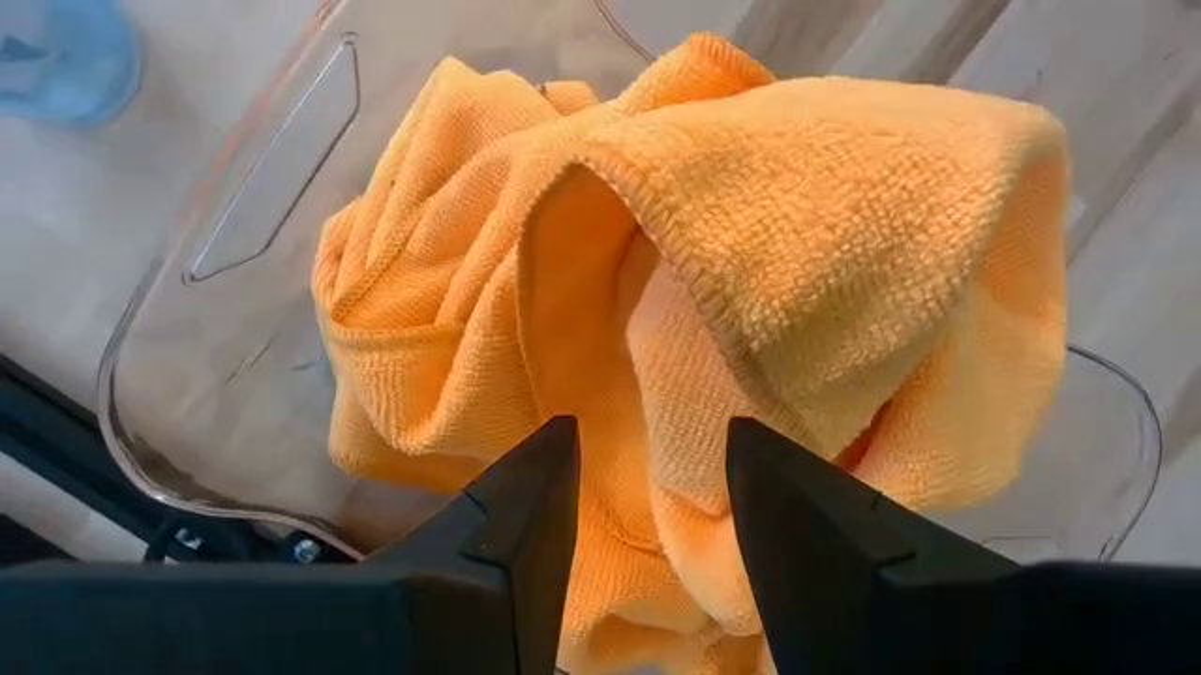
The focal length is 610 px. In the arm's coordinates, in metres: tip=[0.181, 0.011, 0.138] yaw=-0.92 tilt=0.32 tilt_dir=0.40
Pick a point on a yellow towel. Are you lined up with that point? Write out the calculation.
Yellow towel: at (610, 312)
Where the gripper would land: (624, 402)
Gap right in the picture: about -0.005 m
Gap up in the picture: about 0.025 m
Picture right, in the arm's axes = (cos(yaw), sin(yaw)) = (cos(-0.92), sin(-0.92)) = (0.606, -0.796)
Picture up, in the arm's axes = (-sin(yaw), cos(yaw)) = (0.796, 0.606)
Move = gap right * picture right + gap up * picture up = -0.005 * (0.606, -0.796) + 0.025 * (0.796, 0.606) = (0.017, 0.019) m
Goal = tip + move = (0.181, 0.011) + (0.017, 0.019) = (0.198, 0.030) m
Distance to move = sqrt(0.017^2 + 0.019^2) = 0.025 m
Lined up (within 0.02 m)? 0.025 >= 0.02, so no
